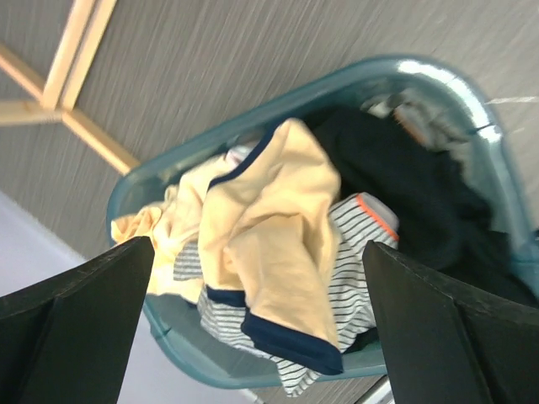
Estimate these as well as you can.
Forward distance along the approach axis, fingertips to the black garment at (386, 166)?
9.7 centimeters.
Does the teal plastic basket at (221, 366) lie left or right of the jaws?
Left.
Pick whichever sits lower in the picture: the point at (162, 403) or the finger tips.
The point at (162, 403).
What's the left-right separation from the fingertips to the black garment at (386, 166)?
Right: 8.8 centimeters.
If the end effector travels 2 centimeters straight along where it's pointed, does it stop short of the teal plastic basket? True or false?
True.
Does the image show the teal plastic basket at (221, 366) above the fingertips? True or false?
False.
